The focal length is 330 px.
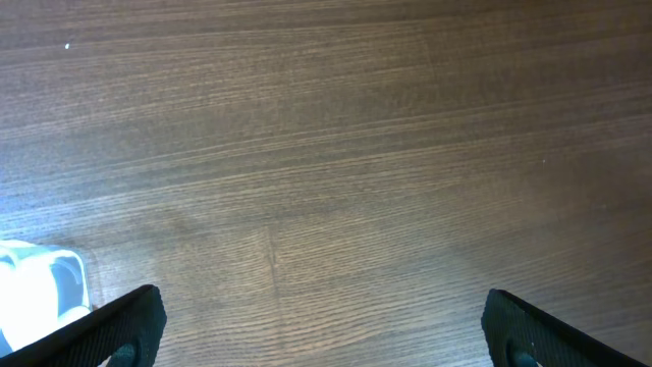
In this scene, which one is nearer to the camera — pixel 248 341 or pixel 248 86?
pixel 248 341

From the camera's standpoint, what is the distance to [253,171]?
0.872 feet

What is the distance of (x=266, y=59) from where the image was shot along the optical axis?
28.3 cm

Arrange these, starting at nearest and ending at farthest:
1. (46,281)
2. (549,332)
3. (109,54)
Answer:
(549,332)
(46,281)
(109,54)

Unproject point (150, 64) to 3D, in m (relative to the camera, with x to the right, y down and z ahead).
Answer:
(-0.143, -0.098, 0.272)

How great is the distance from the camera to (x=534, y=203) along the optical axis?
0.932ft

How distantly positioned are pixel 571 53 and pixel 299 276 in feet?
1.075

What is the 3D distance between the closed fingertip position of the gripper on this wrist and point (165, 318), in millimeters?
47

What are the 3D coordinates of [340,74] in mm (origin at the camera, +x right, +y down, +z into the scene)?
(15, -93, 287)

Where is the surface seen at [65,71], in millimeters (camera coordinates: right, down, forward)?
(-208, -89, 265)

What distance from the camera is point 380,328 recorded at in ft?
0.837

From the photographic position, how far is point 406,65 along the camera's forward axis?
0.966ft

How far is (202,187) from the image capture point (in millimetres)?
260

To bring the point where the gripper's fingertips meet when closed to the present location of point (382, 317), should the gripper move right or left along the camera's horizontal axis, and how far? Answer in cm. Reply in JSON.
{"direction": "right", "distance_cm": 4.7}

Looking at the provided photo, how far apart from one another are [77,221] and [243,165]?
13.0 centimetres

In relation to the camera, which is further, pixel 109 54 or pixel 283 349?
pixel 109 54

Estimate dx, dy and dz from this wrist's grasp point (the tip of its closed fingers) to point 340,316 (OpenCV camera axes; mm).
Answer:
(14, 68, 159)

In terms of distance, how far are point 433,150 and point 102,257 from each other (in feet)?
0.903

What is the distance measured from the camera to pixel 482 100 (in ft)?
0.970

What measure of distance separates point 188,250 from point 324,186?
0.380 feet

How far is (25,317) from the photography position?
222 mm

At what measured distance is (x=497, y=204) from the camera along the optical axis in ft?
0.921

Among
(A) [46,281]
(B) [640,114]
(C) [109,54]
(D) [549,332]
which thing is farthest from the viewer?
(B) [640,114]

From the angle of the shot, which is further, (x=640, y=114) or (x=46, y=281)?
(x=640, y=114)

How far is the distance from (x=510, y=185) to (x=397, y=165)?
101 millimetres

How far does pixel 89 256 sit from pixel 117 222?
31 mm

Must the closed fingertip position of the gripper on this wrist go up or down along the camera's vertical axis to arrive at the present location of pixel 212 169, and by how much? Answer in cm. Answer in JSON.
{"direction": "up", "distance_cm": 4.5}
